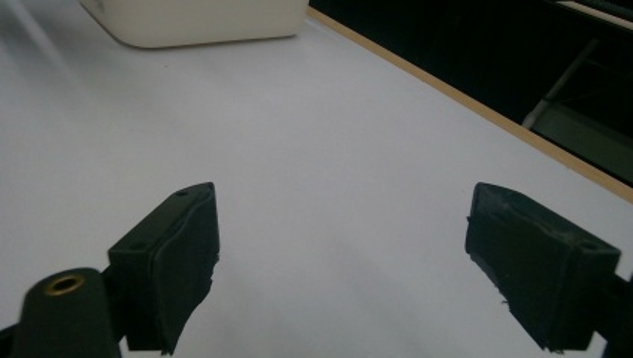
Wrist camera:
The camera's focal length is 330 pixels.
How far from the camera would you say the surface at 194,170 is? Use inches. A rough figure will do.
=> 9
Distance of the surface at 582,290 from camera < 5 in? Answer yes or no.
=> yes
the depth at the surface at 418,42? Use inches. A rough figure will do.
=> 56
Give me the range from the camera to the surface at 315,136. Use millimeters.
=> 284
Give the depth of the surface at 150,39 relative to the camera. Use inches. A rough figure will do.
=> 13
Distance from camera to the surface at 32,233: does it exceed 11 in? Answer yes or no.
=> no
